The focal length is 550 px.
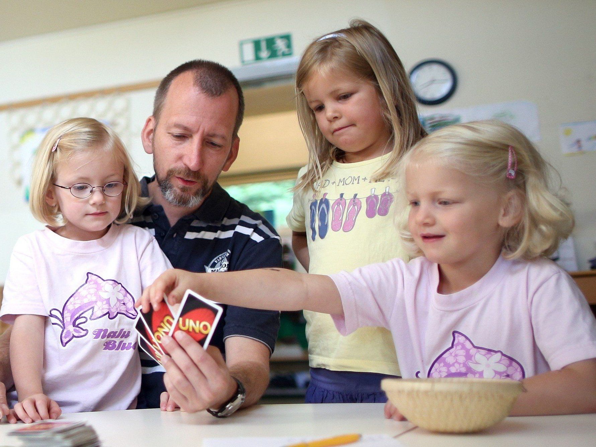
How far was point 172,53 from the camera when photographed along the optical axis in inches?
157

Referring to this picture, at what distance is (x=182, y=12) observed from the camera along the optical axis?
3.96m

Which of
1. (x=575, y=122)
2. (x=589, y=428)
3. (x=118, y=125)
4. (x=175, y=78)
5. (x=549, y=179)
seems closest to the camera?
(x=589, y=428)

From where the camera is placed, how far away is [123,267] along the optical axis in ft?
4.90

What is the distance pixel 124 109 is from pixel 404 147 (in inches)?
121

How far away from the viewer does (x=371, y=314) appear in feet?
4.11

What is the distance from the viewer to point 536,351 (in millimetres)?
1153

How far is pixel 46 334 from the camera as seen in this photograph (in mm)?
1405

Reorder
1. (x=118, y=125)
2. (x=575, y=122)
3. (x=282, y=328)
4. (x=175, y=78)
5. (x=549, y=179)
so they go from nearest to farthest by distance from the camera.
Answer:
(x=549, y=179) < (x=175, y=78) < (x=575, y=122) < (x=118, y=125) < (x=282, y=328)

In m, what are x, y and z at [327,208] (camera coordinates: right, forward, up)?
(0.08, 1.58, 0.04)

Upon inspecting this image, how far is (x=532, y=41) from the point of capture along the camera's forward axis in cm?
341

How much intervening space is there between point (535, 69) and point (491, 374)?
2802mm

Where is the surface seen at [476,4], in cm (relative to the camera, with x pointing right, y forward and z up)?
(113, 348, 139)

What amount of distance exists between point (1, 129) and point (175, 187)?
3404 mm

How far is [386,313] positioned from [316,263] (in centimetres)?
34

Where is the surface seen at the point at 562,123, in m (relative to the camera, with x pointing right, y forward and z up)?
(1.62, 3.37, 0.61)

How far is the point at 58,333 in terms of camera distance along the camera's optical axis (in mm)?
1397

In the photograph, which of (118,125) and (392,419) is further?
(118,125)

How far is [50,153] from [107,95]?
2.81m

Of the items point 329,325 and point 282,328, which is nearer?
point 329,325

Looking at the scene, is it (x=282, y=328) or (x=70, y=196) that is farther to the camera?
(x=282, y=328)

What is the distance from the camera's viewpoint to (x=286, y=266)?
4293 millimetres

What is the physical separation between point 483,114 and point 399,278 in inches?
99.6
